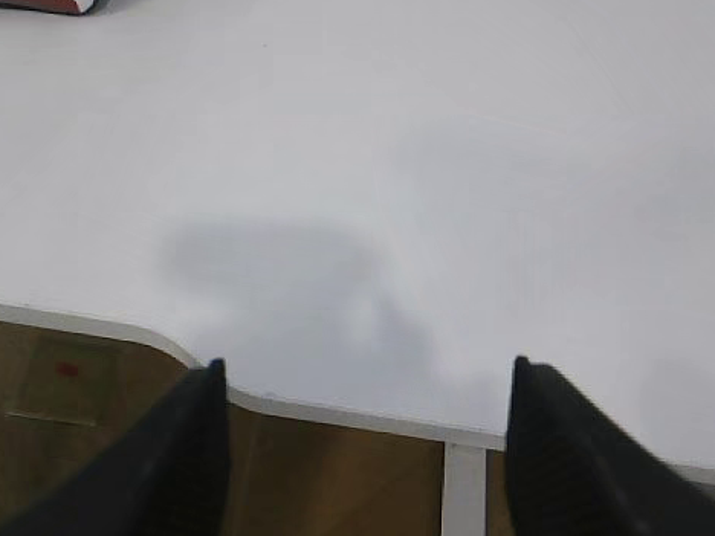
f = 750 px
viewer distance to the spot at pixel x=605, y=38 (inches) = 20.4
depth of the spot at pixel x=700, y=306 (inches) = 16.1
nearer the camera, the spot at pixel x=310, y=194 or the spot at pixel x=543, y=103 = spot at pixel x=310, y=194
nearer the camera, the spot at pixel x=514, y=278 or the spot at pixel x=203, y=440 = spot at pixel x=203, y=440
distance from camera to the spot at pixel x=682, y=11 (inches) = 21.6
